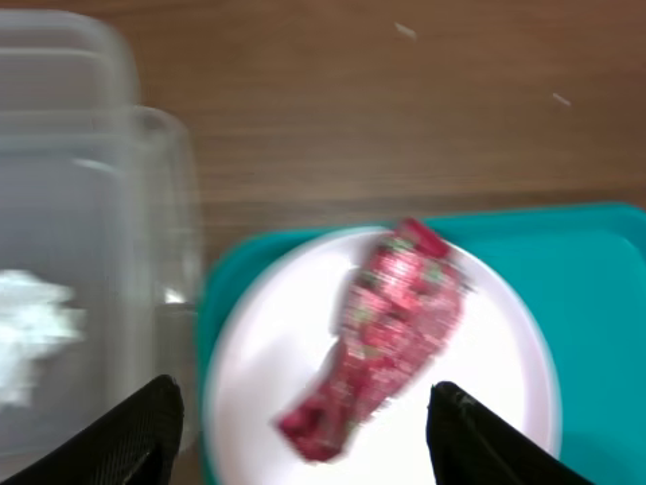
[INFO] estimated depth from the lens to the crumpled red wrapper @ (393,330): 228 mm
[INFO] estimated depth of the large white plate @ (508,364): 253 mm
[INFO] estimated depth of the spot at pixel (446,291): 226 mm
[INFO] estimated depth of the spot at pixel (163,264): 243 mm
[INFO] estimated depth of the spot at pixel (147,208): 247 mm
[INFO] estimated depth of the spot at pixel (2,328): 187 mm
